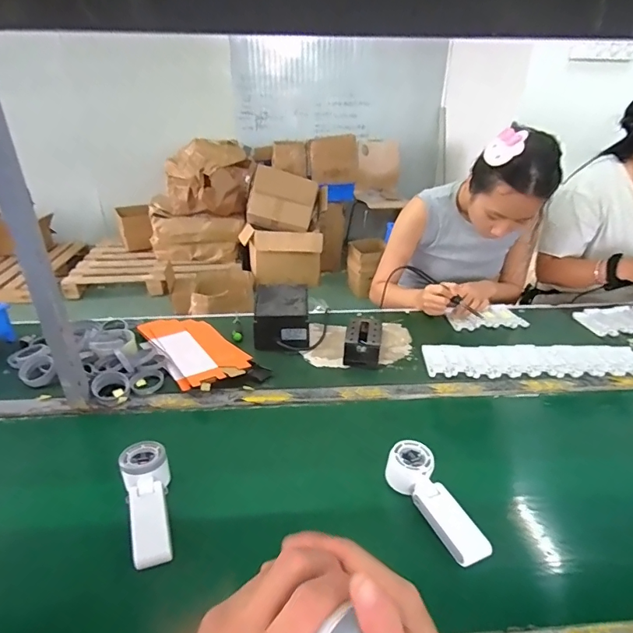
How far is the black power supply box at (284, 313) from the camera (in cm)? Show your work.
Opposite edges: (281, 284), (281, 349)
True span ≈ 13.8 cm
Span in pixels = 349 - 284 = 65 px
Focal length ≈ 440 px
Depth = focal length × true span / span in pixels = 440 × 13.8 / 65 = 93.4 cm
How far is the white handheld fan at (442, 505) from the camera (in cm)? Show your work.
Opposite edges: (394, 444), (472, 565)
True span ≈ 18.5 cm
Span in pixels = √((472 - 394)² + (565 - 444)²) = 144 px
Depth = focal length × true span / span in pixels = 440 × 18.5 / 144 = 56.5 cm
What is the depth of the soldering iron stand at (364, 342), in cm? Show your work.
Opposite edges: (362, 317), (362, 367)
True span ≈ 9.7 cm
Span in pixels = 367 - 317 = 50 px
Depth = focal length × true span / span in pixels = 440 × 9.7 / 50 = 85.4 cm
